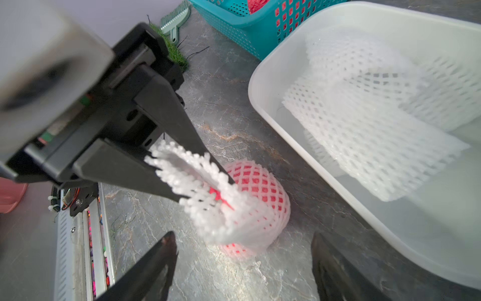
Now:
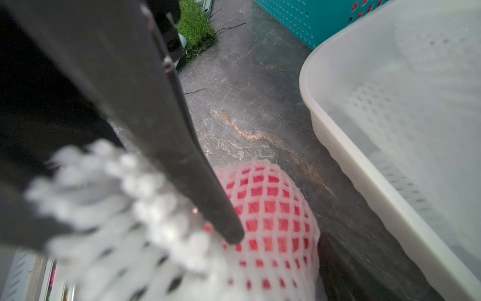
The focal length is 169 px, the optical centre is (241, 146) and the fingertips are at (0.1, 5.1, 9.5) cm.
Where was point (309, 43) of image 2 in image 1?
[258, 58]
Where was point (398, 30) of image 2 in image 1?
[307, 45]
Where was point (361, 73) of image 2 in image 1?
[293, 76]
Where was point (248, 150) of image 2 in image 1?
[228, 148]
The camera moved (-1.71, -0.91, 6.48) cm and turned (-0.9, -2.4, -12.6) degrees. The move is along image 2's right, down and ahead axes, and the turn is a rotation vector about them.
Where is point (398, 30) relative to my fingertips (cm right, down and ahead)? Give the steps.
In image 1: (307, 45)
Lens distortion: small
Without the rotation = (307, 45) rotated by (0.9, 2.4, 12.6) degrees = (337, 57)
Parallax in x = 337 − 398 = -61 px
Pixels from centre = 337 − 241 = 96 px
Depth = (focal length × move right − pixels from centre × move ahead) ÷ parallax = (169 × (-1.71) − 96 × 6.48) ÷ (-61) = (-288.99 − 622.08) ÷ (-61) = -911.07 ÷ (-61) = 14.9 cm
Right of the camera ≈ 13.9 cm
Down from the camera ≈ -9.5 cm
From the fingertips = (right, down, depth) − fingertips = (13.9, -9.5, 14.9) − (0.1, 5.1, 9.5) = (13.8, -14.6, 5.4) cm
Between the fingers? no
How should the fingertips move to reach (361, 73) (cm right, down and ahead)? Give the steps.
In image 1: (293, 76)
Lens distortion: small
Without the rotation = (293, 76) rotated by (0.9, 2.4, 12.6) degrees = (316, 86)
Parallax in x = 316 − 361 = -45 px
Pixels from centre = 316 − 241 = 75 px
Depth = (focal length × move right − pixels from centre × move ahead) ÷ parallax = (169 × (-1.71) − 75 × 6.48) ÷ (-45) = (-288.99 − 486) ÷ (-45) = -774.99 ÷ (-45) = 17.2 cm
Right of the camera ≈ 12.3 cm
Down from the camera ≈ -6.9 cm
From the fingertips = (right, down, depth) − fingertips = (12.3, -6.9, 17.2) − (0.1, 5.1, 9.5) = (12.2, -12.0, 7.7) cm
Between the fingers? no
